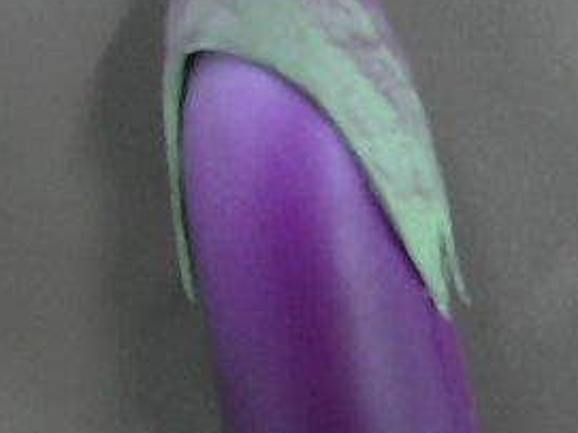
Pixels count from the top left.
1. Depth of the spot at pixel (463, 75) from the viewer (m)?
Maybe 0.161 m.
2. I'd like the distance from the camera to the spot at pixel (508, 75). In m, please.
I'd estimate 0.161 m.
3. Depth of the spot at pixel (186, 33) from the viewer (m)?
Maybe 0.136 m.
4. As seen in the photo, which lies farther from the camera: the spot at pixel (286, 50) or the spot at pixel (161, 387)?
I think the spot at pixel (161, 387).
